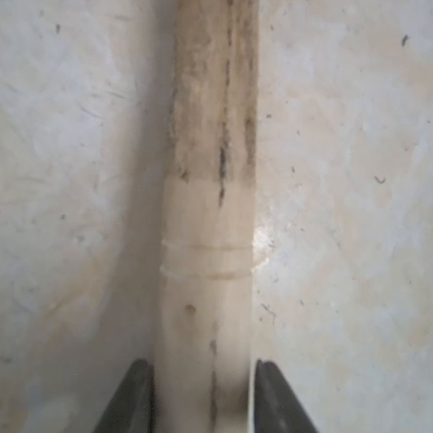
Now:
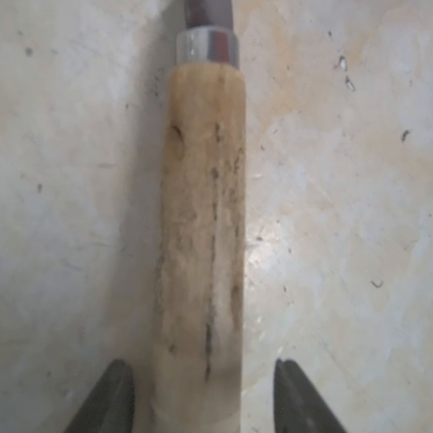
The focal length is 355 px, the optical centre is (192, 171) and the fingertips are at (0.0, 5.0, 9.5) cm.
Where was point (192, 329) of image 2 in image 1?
[205, 152]
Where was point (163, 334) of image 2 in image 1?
[175, 164]
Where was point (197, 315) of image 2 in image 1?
[211, 139]
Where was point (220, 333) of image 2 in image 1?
[234, 160]
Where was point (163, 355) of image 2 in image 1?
[175, 185]
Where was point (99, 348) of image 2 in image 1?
[114, 199]
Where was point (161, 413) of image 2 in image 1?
[172, 244]
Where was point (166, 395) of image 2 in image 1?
[177, 224]
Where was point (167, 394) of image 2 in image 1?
[178, 223]
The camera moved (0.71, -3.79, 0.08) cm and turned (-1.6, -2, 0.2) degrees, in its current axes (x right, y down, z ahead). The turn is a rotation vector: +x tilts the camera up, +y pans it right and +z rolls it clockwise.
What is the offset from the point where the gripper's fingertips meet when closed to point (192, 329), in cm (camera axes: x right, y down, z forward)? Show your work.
In image 1: (205, 152)
Lens distortion: small
Corrected for the turn = (205, 152) rotated by (1.6, 2, -0.2) degrees = (217, 142)
Shift in y = 142 - 329 = -187 px
Pixels from centre = 142 - 171 = -29 px
Depth = (focal length * move down - pixels from centre * move ahead) / shift = (355 * (-3.79) - (-29) * 0.08) / (-187) = (-1345.45 - (-2.32)) / (-187) = -1343.13 / (-187) = 7.2 cm
Right of the camera ~ 0.0 cm
Down from the camera ~ 3.0 cm
Offset = (right, down, depth) - fingertips = (0.0, 3.0, 7.2) - (0.0, 5.0, 9.5) = (0.0, -2.0, -2.3) cm
Would the fingertips close on that exact spot? no
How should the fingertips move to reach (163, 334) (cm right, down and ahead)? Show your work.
In image 1: (175, 164)
Lens distortion: small
Corrected for the turn = (175, 164) rotated by (1.6, 2, -0.2) degrees = (187, 154)
Shift in y = 154 - 334 = -180 px
Pixels from centre = 154 - 171 = -17 px
Depth = (focal length * move down - pixels from centre * move ahead) / shift = (355 * (-3.79) - (-17) * 0.08) / (-180) = (-1345.45 - (-1.36)) / (-180) = -1344.09 / (-180) = 7.5 cm
Right of the camera ~ -0.6 cm
Down from the camera ~ 3.2 cm
Offset = (right, down, depth) - fingertips = (-0.6, 3.2, 7.5) - (0.0, 5.0, 9.5) = (-0.6, -1.8, -2.0) cm
Would the fingertips close on that exact spot? no
